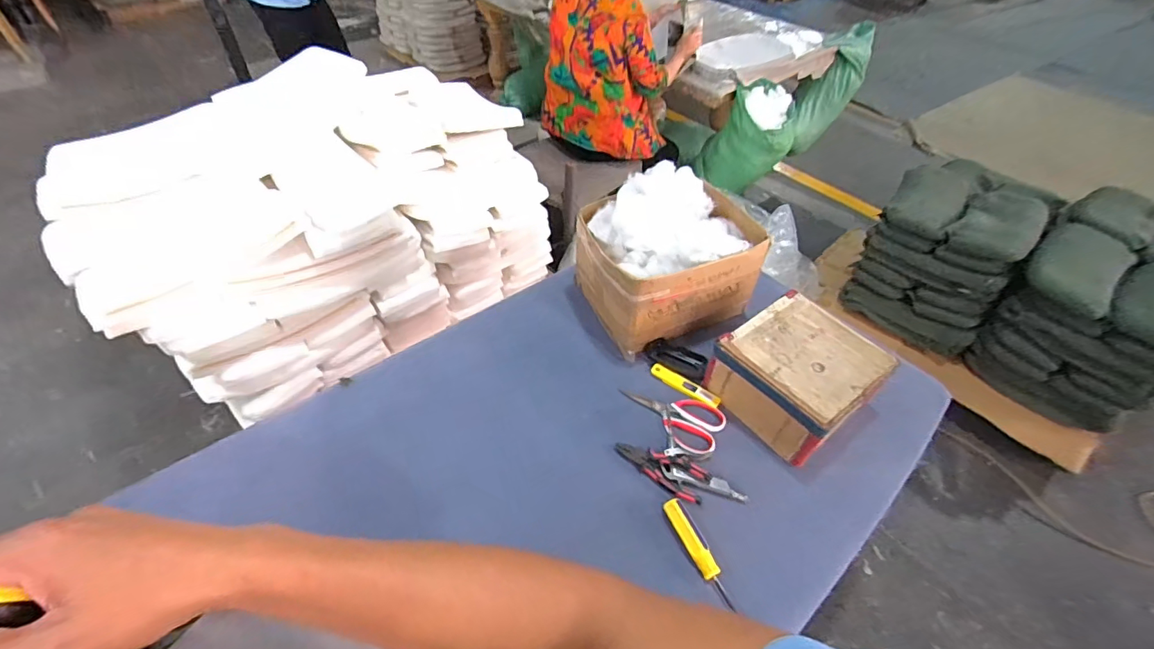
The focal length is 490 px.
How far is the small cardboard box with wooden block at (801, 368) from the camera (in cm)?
84.6
